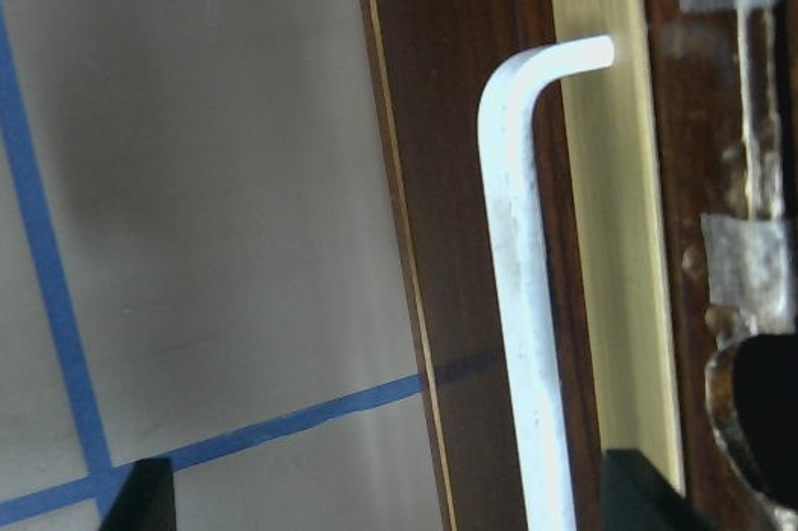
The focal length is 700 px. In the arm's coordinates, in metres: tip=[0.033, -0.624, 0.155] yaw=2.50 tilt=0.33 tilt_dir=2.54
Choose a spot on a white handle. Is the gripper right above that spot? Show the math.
White handle: at (512, 93)
Where the gripper would land: (243, 317)
Error right in the image: about 0.032 m
Error up in the image: about 0.085 m
Image right, in the arm's axes = (cos(yaw), sin(yaw)) = (cos(2.50), sin(2.50)) = (-0.801, 0.598)
Image up, in the arm's axes = (-sin(yaw), cos(yaw)) = (-0.598, -0.801)
Move = error right * image right + error up * image up = 0.032 * (-0.801, 0.598) + 0.085 * (-0.598, -0.801) = (-0.076, -0.049) m
Target = tip + move = (0.033, -0.624) + (-0.076, -0.049) = (-0.043, -0.673) m
Length of the move = sqrt((-0.076)^2 + (-0.049)^2) = 0.090 m
Lined up (within 0.02 m)? 0.090 >= 0.02, so no
